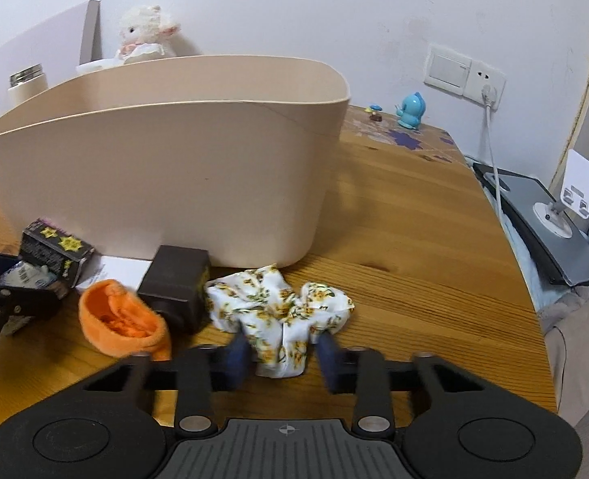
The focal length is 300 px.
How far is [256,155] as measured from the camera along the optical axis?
0.137m

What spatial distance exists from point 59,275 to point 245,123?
154 millimetres

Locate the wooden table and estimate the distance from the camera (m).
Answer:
(410, 244), 0.249 m

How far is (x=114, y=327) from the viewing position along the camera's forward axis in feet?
0.459

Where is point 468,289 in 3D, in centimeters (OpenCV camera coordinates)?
(14.2, 3.8, 21.6)

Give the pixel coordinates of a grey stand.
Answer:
[555, 219]

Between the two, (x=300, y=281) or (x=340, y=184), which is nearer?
(x=300, y=281)

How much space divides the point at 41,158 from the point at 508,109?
74.7 cm

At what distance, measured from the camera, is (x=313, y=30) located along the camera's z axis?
1.639 ft

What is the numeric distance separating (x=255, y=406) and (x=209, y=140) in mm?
132

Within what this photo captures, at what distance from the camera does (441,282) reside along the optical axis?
0.218 m

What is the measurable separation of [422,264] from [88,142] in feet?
0.803

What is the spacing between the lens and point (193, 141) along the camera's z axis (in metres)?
0.129

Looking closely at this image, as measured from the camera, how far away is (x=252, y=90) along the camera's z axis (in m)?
0.293

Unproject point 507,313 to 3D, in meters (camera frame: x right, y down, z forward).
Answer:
(0.175, 0.056, 0.198)

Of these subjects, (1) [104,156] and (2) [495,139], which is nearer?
(1) [104,156]

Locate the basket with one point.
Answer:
(167, 163)

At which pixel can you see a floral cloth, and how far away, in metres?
(284, 309), 0.153 metres

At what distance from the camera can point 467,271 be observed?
231mm

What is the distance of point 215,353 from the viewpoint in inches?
3.72

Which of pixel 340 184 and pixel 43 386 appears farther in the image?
pixel 340 184
